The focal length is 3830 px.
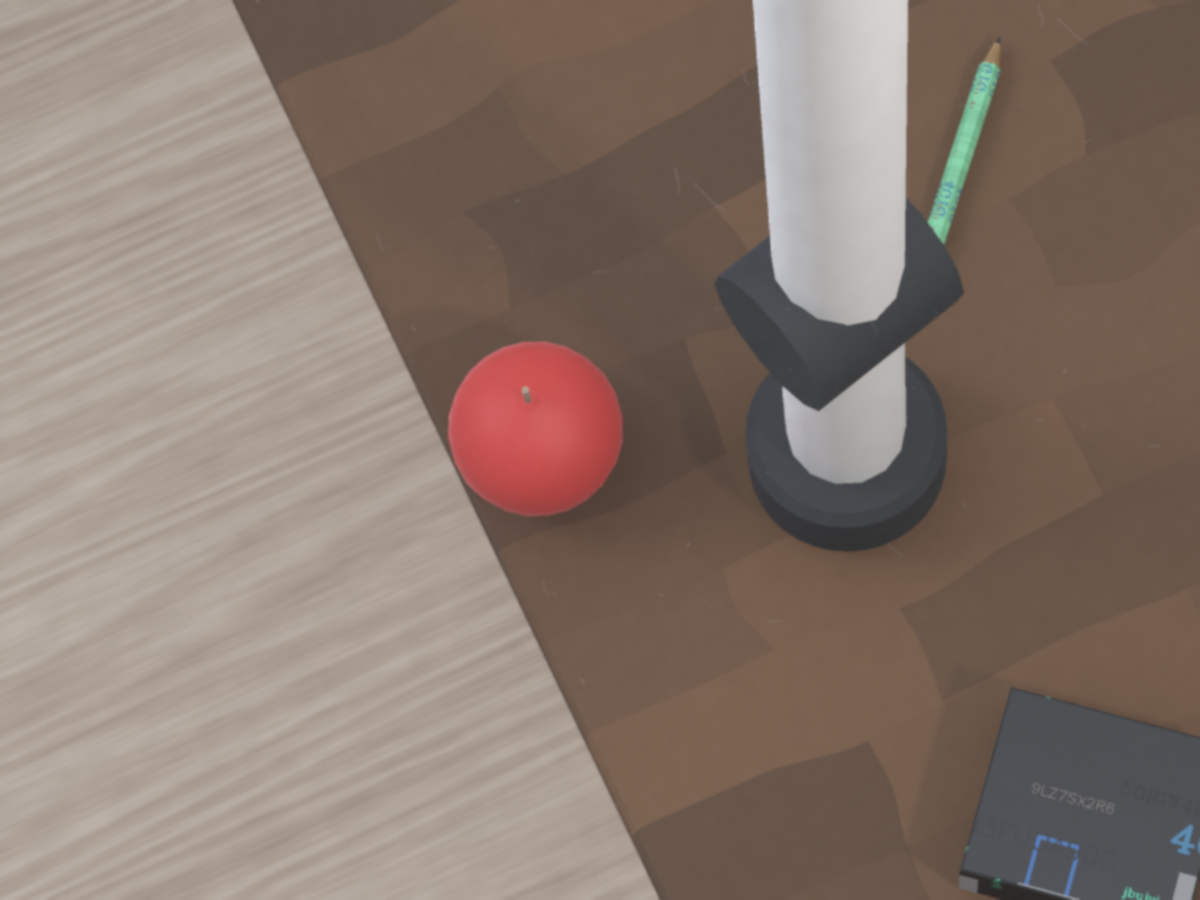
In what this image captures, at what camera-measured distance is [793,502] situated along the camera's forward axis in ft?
4.495

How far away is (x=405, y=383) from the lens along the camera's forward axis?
7.061 feet

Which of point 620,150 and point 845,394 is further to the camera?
point 620,150

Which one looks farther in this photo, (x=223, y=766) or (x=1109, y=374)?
(x=223, y=766)

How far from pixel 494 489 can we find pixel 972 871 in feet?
0.717

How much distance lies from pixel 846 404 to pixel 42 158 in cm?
102.0

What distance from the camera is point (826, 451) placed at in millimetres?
1342

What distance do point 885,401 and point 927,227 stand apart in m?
0.094

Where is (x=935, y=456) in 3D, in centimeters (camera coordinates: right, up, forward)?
(12.0, -0.2, 137.2)

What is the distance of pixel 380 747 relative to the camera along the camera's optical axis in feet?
6.823

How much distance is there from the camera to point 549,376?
136.9 centimetres

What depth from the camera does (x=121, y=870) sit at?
2067 mm

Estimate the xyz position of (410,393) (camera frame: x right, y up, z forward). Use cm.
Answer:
(-10.6, 3.2, 215.0)

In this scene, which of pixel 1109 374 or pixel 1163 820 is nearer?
pixel 1163 820

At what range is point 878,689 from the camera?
4.524 ft

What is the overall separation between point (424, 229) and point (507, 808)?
667 mm

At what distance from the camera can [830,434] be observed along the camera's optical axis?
1.324 m
